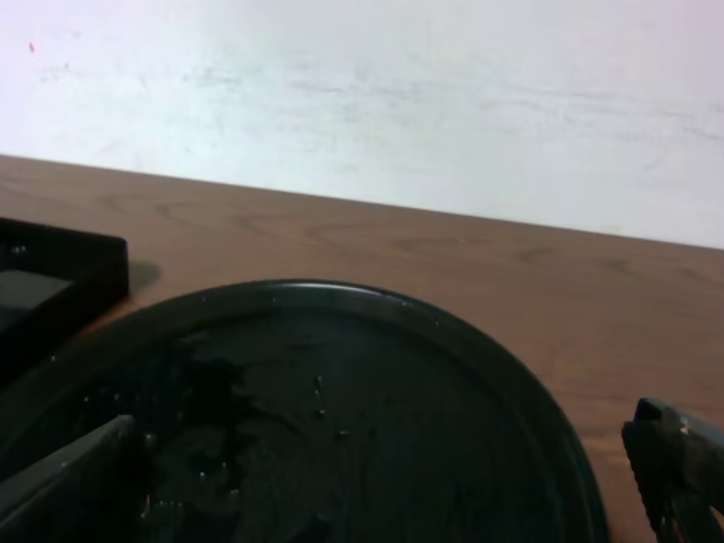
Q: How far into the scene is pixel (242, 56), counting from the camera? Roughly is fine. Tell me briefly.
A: Seen from the camera, pixel (242, 56) lies at a depth of 23 inches.
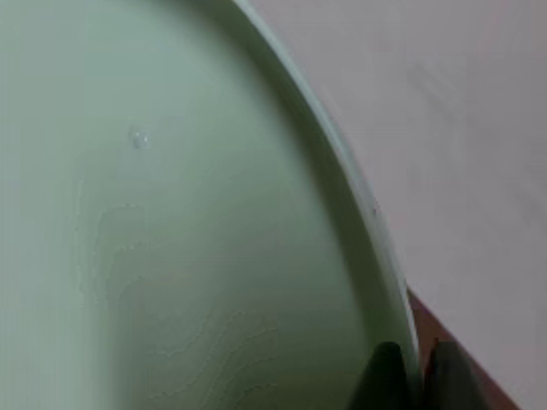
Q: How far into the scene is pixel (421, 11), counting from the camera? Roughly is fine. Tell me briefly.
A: Seen from the camera, pixel (421, 11) lies at a depth of 17 inches.
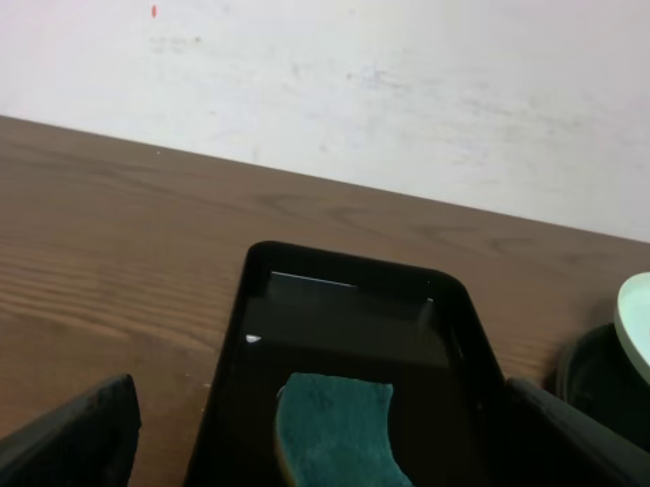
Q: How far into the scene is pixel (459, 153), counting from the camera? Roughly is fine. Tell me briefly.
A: Seen from the camera, pixel (459, 153) lies at a depth of 23 inches.
